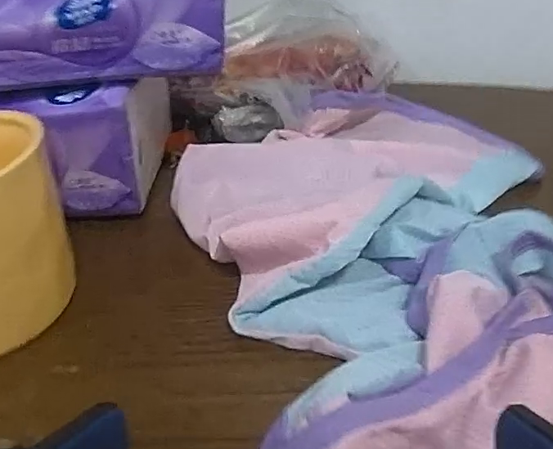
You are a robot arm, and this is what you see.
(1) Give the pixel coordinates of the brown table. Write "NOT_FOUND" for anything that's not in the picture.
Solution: 168,380
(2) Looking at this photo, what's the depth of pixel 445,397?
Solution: Approximately 182 millimeters
